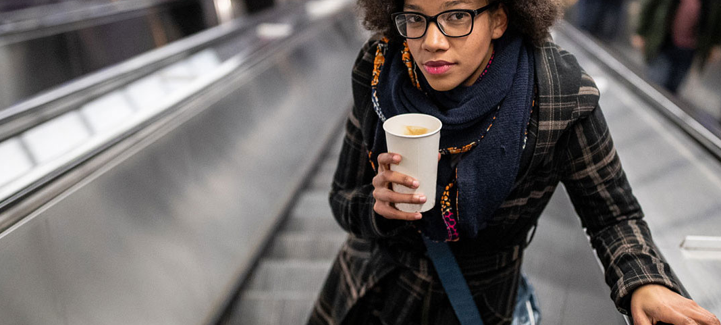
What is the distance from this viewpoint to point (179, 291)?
99.4 inches

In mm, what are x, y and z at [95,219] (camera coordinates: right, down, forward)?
(-929, 199, 2109)

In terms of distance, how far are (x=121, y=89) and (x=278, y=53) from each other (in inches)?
61.0

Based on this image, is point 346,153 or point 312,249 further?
point 312,249

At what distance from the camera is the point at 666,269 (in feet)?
3.72

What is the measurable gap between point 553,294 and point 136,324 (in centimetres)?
158

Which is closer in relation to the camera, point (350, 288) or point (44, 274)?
point (350, 288)

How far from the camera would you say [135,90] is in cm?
317

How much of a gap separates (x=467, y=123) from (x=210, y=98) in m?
2.29

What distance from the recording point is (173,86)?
10.6ft

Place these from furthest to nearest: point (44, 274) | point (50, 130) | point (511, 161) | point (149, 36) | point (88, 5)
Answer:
point (88, 5), point (149, 36), point (50, 130), point (44, 274), point (511, 161)

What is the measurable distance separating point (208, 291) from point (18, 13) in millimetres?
6940

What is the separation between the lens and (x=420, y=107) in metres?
1.22

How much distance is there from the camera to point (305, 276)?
316 cm

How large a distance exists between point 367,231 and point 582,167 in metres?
0.51

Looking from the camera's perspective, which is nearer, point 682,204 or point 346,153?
point 346,153

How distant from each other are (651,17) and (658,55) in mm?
348

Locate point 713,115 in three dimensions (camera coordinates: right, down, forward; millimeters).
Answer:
(3534, -468, 5398)

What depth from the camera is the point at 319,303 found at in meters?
1.68

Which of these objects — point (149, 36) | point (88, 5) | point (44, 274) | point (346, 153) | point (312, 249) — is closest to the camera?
point (346, 153)

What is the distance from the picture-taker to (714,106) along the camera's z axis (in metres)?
5.54

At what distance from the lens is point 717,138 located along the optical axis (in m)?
2.38

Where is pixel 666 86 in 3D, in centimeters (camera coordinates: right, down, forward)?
(274, -67, 484)
